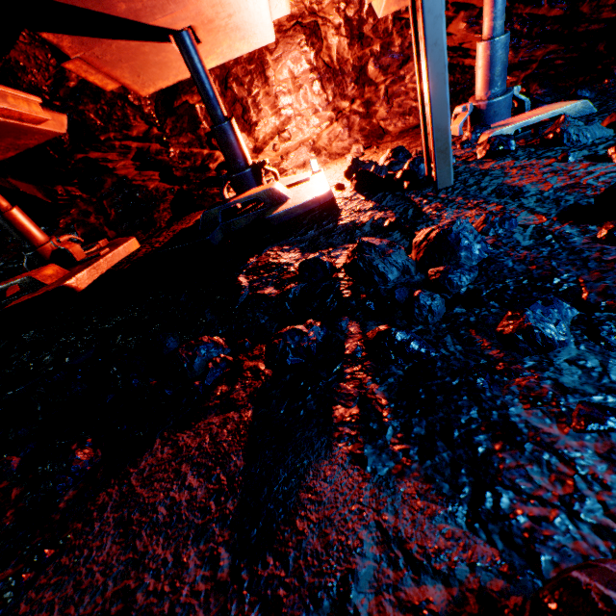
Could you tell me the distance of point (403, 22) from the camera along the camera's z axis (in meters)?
4.27

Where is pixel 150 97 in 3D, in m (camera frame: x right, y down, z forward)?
(-2.37, -3.17, 4.64)

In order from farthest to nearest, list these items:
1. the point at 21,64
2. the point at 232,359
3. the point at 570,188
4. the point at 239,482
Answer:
the point at 21,64 → the point at 570,188 → the point at 232,359 → the point at 239,482

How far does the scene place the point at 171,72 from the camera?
10.3 ft

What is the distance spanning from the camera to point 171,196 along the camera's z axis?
556cm

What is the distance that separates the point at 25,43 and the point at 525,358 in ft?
20.6

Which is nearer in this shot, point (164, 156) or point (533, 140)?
point (533, 140)

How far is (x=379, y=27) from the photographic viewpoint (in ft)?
14.1

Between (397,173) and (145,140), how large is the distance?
441cm

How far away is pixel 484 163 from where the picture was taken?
2.27 m

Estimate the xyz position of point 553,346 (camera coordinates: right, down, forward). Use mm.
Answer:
(741, 117, 928)

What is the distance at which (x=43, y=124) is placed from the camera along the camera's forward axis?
340 cm

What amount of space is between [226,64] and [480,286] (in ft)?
16.3

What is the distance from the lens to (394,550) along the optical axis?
0.65 meters

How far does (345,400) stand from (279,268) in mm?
1110

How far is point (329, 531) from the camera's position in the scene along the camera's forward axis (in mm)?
715

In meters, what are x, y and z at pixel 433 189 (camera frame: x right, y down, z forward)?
(0.88, -0.84, 2.17)

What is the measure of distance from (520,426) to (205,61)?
13.3ft

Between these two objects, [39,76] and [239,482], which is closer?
[239,482]

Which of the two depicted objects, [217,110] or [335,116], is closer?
[217,110]

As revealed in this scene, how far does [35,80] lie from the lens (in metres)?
4.15

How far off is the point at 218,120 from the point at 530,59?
15.5 ft

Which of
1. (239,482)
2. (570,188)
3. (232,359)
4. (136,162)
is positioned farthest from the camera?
(136,162)
